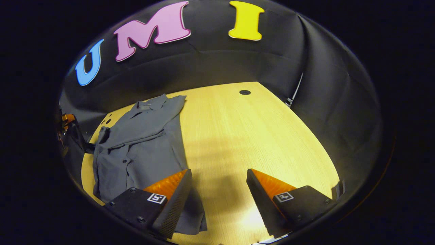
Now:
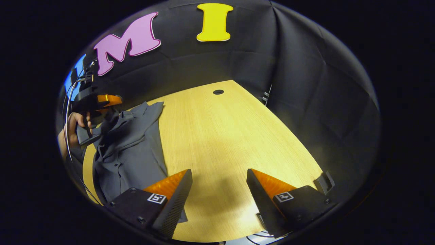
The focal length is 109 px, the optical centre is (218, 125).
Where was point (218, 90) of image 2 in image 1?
[244, 90]
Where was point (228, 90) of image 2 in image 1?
[255, 91]
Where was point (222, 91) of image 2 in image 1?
[249, 92]
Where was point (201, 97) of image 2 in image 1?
[227, 95]
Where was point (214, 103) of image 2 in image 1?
[241, 103]
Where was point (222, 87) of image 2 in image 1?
[249, 88]
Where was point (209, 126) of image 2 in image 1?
[239, 126]
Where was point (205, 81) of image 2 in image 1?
[231, 80]
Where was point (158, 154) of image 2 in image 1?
[178, 153]
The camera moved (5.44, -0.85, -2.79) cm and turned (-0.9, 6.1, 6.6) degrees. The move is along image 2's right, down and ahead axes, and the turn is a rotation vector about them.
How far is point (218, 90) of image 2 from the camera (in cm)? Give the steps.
Same point in image 1: (244, 90)
Lens distortion: too large to triangulate
Estimated depth ≈ 54.5 cm
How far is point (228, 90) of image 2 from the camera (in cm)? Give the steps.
Same point in image 1: (255, 91)
Lens distortion: too large to triangulate
Estimated depth ≈ 53.7 cm
